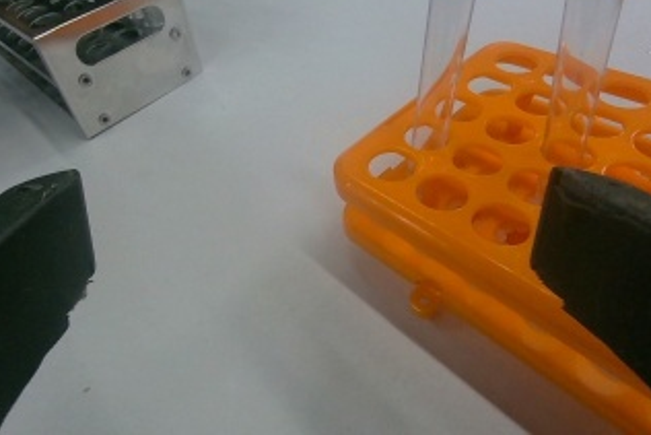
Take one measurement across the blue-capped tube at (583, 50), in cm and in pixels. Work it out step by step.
Actual size: about 1.4 cm
Edge pixels: (559, 45), (607, 55)
Size in pixels = sqrt((607 - 559)^2 + (55 - 45)^2) = 49 px
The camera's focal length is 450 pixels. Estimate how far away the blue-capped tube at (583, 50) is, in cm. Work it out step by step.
Distance from the camera = focal length * actual size / size in pixels = 450 * 1.4 / 49 = 12.9 cm
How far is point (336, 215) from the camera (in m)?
0.224
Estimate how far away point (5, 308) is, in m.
0.063
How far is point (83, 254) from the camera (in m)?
0.084
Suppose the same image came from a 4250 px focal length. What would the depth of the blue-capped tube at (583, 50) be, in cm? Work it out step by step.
Distance from the camera = focal length * actual size / size in pixels = 4250 * 1.4 / 49 = 121.4 cm
